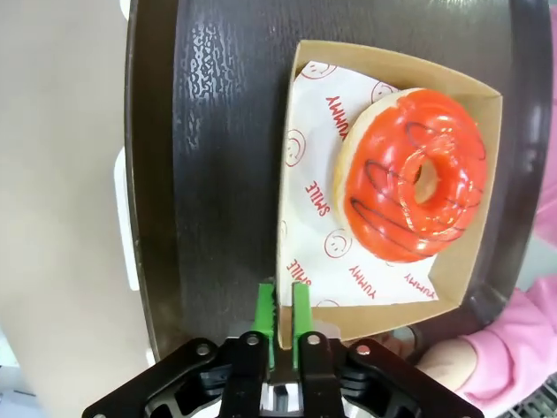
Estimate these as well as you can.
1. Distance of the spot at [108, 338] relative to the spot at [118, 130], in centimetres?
28.7 cm
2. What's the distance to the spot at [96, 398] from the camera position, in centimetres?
41.5 cm
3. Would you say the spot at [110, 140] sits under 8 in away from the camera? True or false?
false
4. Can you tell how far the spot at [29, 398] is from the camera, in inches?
15.1 in
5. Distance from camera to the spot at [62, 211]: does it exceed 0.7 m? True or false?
false
